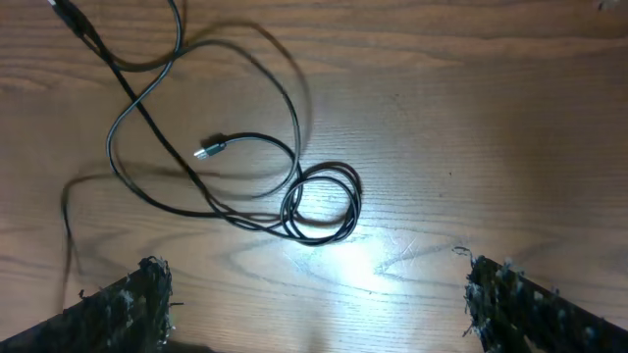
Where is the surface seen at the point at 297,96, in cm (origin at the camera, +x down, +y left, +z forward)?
(-7.9, 1.3, 32.1)

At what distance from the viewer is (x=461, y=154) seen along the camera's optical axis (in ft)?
1.031

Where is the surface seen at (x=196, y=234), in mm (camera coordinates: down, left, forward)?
(75, 143, 397)

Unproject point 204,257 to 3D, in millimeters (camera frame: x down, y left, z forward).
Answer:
(106, 136, 407)

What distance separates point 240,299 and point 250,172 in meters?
0.182

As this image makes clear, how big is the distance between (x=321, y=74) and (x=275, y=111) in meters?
0.060

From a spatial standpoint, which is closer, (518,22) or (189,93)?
(518,22)

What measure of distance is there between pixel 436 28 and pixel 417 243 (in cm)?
21.9

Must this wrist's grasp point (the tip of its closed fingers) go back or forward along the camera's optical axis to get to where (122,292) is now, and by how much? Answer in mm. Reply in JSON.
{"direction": "back", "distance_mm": 18}

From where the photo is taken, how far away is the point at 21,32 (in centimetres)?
34.6

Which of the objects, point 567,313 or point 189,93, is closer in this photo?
point 567,313

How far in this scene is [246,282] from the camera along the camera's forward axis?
0.410 meters

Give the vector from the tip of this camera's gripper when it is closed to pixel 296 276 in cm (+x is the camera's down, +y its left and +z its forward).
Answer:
(9.0, 1.7, 29.9)

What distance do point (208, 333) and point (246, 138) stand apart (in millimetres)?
298

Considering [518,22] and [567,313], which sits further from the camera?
[518,22]

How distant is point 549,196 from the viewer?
31.4cm

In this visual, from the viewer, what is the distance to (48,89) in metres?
0.364

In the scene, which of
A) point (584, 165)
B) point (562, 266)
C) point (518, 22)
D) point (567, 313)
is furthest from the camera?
point (562, 266)

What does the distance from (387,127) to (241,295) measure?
284mm

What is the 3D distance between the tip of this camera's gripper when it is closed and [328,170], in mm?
247

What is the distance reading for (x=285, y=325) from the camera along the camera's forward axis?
42.3 cm

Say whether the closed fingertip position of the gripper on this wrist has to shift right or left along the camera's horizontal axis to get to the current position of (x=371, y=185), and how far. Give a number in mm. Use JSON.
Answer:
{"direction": "right", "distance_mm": 64}

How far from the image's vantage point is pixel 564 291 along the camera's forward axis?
344 mm

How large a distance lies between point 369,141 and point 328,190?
7.0 centimetres

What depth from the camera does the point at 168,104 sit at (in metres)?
0.346

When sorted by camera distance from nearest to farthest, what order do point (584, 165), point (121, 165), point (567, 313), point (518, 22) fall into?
1. point (567, 313)
2. point (518, 22)
3. point (584, 165)
4. point (121, 165)

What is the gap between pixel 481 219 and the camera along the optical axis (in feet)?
1.090
